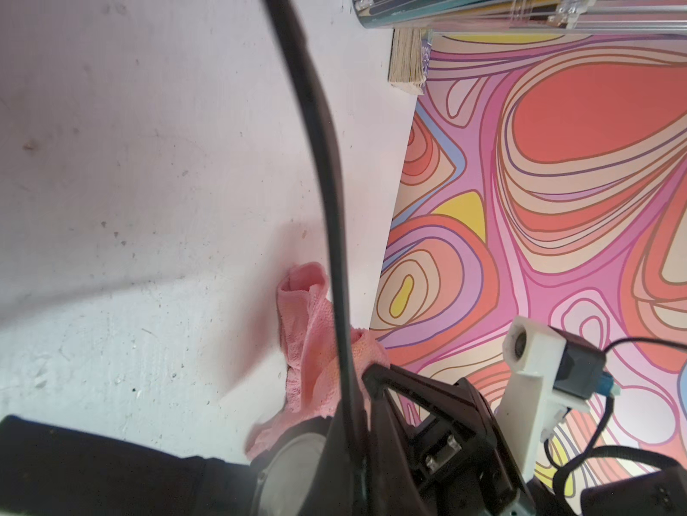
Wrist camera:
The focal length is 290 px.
What's the distance between pixel <113, 393> and pixel <512, 408>?
a) 20.1 in
b) 9.6 in
c) 42.0 in
b)

Pixel <306, 486>: less than 3 in from camera?
a) Yes
b) No
b)

Guess how far pixel <512, 408> is from the lens.
a) 17.9 in
b) 11.9 in
c) 8.0 in
d) 5.3 in
c)

